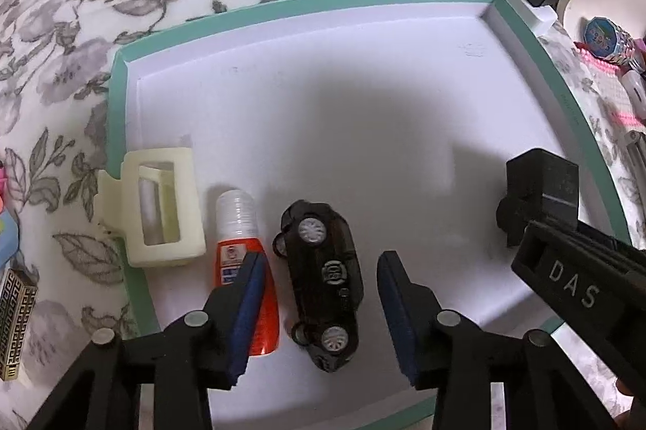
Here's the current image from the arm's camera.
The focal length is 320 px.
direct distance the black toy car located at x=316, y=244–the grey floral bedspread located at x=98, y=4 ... 27.5 cm.
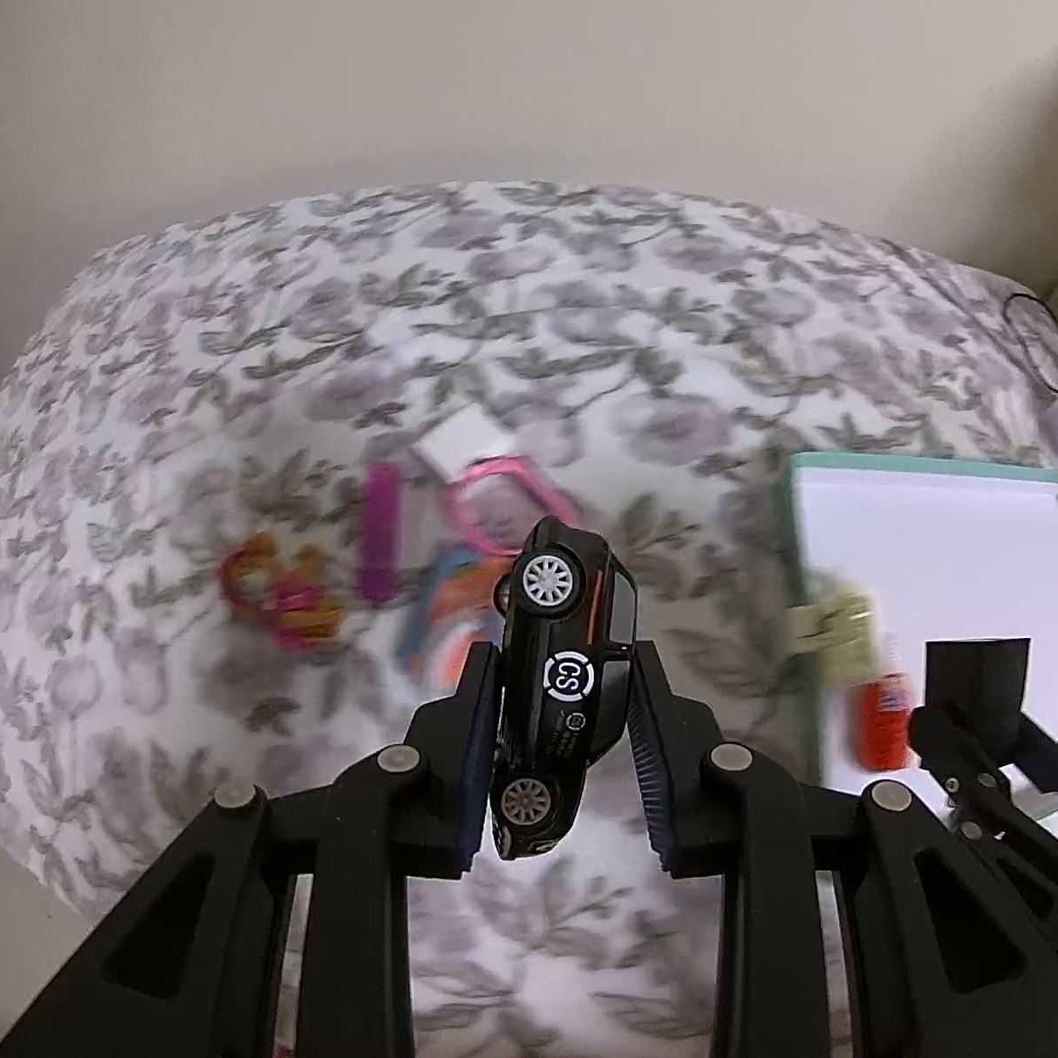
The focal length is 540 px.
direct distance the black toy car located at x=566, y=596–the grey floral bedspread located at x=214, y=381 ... 38.7 cm.
